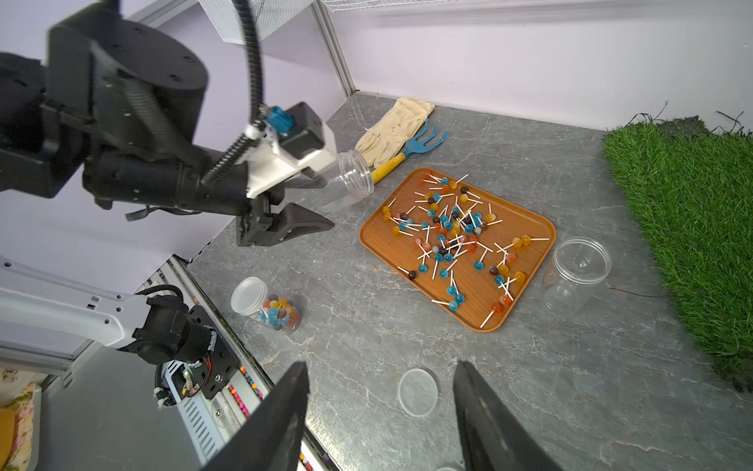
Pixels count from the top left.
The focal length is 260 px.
<question>Would pulling the empty open jar toward the candies mean dragging it to the left in the image?</question>
<answer>Yes.</answer>
<question>In the camera image, does the candies fail to be on the gripper's right?</question>
<answer>No.</answer>
<question>If the arm drove the camera straight at either of the empty open jar or the candies at the same speed, which would leave less time to stop before impact?</question>
<answer>The empty open jar.</answer>
<question>After mirroring the image left-to-right, is the empty open jar on the left or right side?</question>
<answer>Left.</answer>
